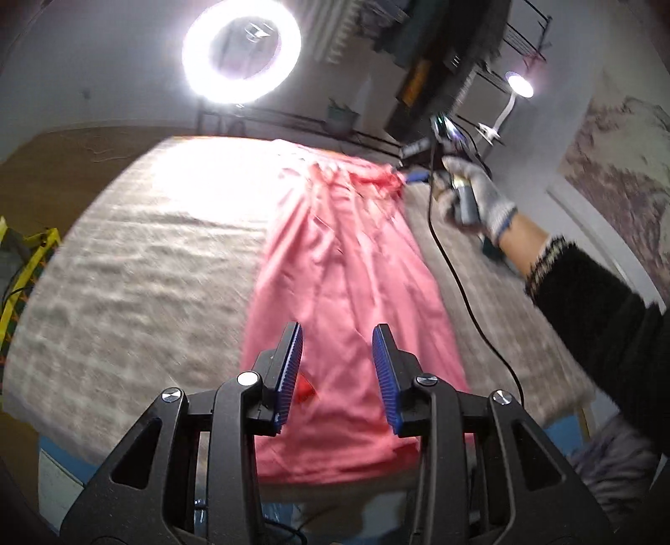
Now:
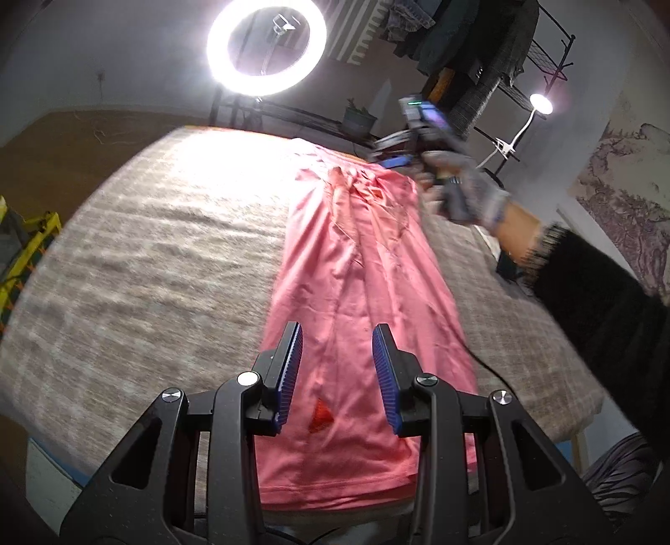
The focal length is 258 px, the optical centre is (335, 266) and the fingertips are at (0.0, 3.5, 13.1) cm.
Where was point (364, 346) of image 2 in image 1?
[344, 325]
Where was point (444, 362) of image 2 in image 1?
[424, 337]
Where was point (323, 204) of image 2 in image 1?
[304, 199]
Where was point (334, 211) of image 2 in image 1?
[314, 204]
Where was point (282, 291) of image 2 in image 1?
[265, 279]
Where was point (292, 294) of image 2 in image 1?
[274, 282]
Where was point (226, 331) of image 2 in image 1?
[215, 318]
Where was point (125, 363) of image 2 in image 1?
[125, 353]
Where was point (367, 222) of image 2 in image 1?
[348, 213]
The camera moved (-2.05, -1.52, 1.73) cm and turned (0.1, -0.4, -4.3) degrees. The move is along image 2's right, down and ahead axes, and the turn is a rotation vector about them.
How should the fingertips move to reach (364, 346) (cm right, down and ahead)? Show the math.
In image 1: (344, 325)
Lens distortion: small
With the camera's turn undone = (344, 325) rotated by (-0.1, 0.4, 4.3) degrees = (341, 326)
Shift in x = 341 - 364 = -23 px
Pixels from centre = 341 - 335 = 6 px
Depth = (focal length * move right - pixels from centre * move ahead) / shift = (258 * (-2.05) - 6 * 1.73) / (-23) = (-528.9 - 10.38) / (-23) = -539.28 / (-23) = 23.4 cm
Right of the camera: about 2.8 cm
Down from the camera: about 7.6 cm
Offset = (right, down, depth) - fingertips = (2.8, 7.6, 23.4) - (0.0, 3.5, 13.1) = (2.8, 4.1, 10.3) cm
If I closed now, would that point be between the fingertips? no
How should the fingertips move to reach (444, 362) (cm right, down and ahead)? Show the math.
In image 1: (424, 337)
Lens distortion: too large to triangulate
Estimated depth: about 23.7 cm
Right of the camera: about 11.2 cm
Down from the camera: about 9.9 cm
Offset = (right, down, depth) - fingertips = (11.2, 9.9, 23.7) - (0.0, 3.5, 13.1) = (11.2, 6.4, 10.6) cm
If I closed now, would that point be between the fingertips? no
